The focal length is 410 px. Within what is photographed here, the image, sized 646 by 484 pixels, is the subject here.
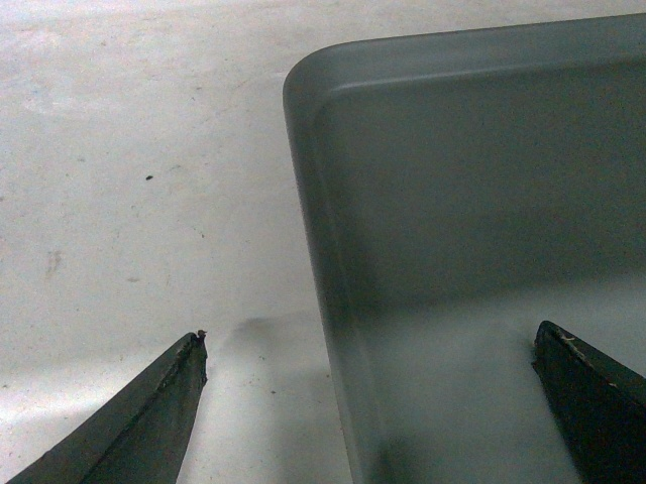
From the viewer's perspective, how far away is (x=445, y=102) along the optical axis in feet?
0.55

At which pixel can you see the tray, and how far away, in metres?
(485,202), 0.136 metres

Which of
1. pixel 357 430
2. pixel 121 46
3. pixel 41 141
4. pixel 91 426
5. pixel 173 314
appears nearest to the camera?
pixel 91 426

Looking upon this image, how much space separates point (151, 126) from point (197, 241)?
0.212ft

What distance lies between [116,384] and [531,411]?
102mm

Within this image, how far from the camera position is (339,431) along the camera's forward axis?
3.71 inches

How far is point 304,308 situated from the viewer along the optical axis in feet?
0.37

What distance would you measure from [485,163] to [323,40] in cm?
11.0

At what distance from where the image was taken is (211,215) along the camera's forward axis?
5.30 inches

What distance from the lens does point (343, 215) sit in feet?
0.43

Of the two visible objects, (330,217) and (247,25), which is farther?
(247,25)

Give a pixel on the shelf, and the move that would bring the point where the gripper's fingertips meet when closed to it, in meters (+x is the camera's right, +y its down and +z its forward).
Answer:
[132, 151], offset (-0.084, -0.060, 0.053)

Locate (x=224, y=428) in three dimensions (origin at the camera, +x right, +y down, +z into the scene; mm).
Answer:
(-26, 42, 97)

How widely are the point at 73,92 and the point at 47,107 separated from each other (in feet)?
0.04

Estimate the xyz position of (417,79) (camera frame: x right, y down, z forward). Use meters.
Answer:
(0.036, -0.073, 0.173)

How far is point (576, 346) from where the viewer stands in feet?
0.28

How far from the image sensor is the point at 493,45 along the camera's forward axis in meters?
0.18

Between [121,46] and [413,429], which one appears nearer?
[413,429]

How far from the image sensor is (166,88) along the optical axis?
17.7cm
